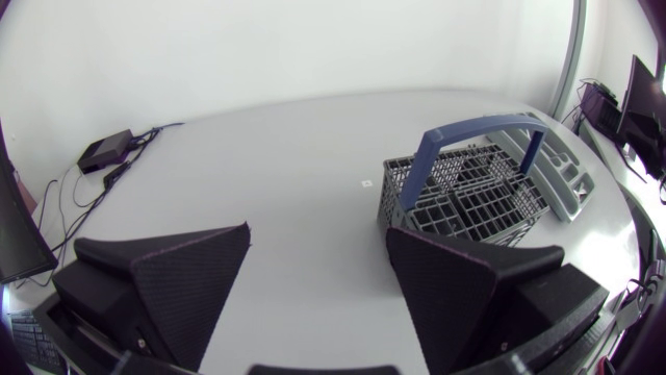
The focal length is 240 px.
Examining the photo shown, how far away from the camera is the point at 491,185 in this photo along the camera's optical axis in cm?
25.1

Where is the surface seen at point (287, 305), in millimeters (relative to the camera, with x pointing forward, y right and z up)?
(273, -47, -179)

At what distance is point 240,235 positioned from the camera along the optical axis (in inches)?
3.73

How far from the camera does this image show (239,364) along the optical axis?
20.8cm

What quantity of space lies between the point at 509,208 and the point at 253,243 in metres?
0.37

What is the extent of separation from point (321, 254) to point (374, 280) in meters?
0.09

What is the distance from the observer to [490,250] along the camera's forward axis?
0.05 metres

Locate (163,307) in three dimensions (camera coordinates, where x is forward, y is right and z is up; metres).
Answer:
(0.045, -0.043, -0.037)

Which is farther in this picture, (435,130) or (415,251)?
(435,130)

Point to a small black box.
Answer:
(104, 153)

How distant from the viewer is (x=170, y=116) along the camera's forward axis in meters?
0.64

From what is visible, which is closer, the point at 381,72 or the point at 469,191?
the point at 469,191

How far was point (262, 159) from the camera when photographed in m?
0.50

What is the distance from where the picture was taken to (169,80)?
0.57 meters

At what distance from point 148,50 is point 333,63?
1.859 ft

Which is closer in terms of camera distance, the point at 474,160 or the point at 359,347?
the point at 359,347

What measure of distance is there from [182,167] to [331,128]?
378 mm

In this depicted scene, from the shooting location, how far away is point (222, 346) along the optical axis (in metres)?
0.22

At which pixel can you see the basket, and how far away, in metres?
(468, 198), 0.236 metres
